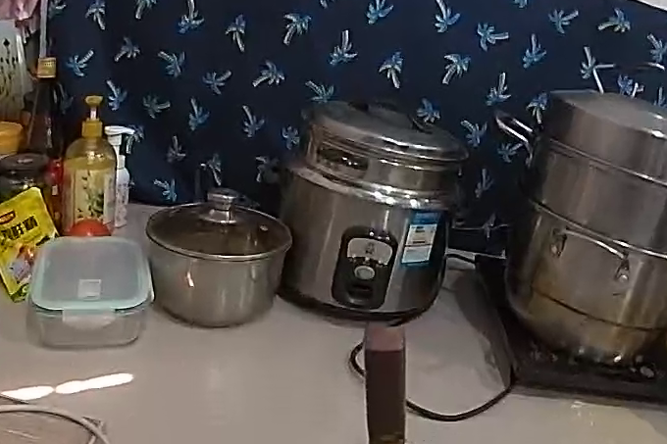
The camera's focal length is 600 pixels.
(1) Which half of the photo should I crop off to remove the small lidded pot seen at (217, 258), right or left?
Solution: Left
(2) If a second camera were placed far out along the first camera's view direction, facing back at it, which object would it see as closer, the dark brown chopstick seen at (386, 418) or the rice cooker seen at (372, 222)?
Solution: The rice cooker
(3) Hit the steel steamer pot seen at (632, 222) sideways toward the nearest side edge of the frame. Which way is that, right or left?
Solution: Right
